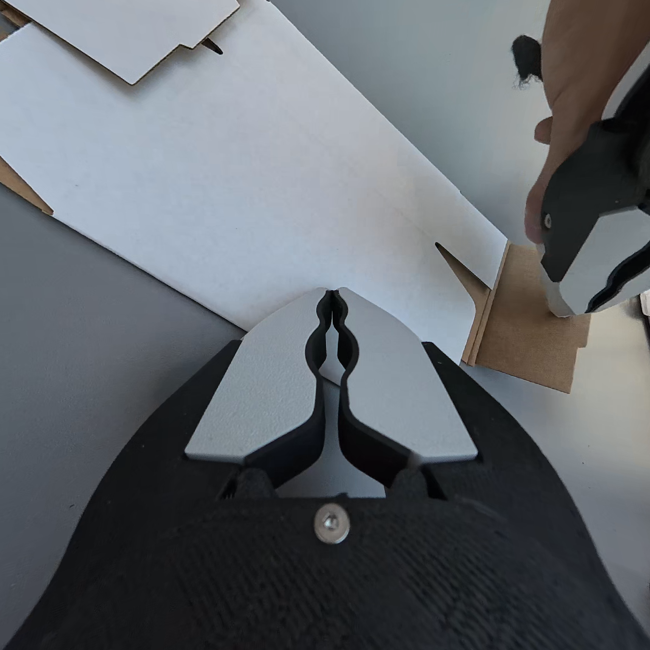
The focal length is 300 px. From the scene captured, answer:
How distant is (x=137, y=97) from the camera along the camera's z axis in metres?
0.125

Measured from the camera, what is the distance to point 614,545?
0.228m

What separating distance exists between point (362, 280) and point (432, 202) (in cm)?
8.0

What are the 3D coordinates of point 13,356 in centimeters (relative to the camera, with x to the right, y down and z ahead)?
(-10.0, 1.0, 10.2)

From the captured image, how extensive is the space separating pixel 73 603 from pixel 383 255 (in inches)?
6.37

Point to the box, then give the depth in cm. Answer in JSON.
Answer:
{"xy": [224, 168], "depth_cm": 13.7}

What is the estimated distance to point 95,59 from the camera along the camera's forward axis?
118 millimetres

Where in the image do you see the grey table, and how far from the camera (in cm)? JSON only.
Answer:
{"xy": [67, 301], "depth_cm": 10.9}

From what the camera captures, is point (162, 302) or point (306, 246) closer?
point (162, 302)

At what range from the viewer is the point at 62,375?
106mm

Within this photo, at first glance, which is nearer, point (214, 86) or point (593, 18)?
point (593, 18)

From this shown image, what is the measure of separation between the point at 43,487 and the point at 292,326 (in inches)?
3.69

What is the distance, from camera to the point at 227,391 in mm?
80

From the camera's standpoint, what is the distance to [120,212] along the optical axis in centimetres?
11.8

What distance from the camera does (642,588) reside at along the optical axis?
0.774 feet

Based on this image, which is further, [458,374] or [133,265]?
[133,265]

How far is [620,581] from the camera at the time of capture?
22.5cm

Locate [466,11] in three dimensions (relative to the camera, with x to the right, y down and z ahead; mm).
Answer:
(116, -255, 233)

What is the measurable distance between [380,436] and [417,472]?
0.010 meters
